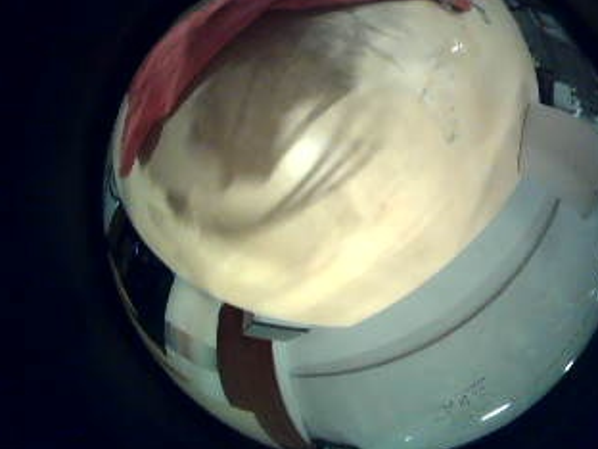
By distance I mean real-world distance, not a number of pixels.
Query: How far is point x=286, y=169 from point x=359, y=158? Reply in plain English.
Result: That's roughly 1.9 inches.
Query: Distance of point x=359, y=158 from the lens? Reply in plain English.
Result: I'd estimate 3.3 inches.
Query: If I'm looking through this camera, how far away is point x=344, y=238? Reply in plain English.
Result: Approximately 5.1 inches.
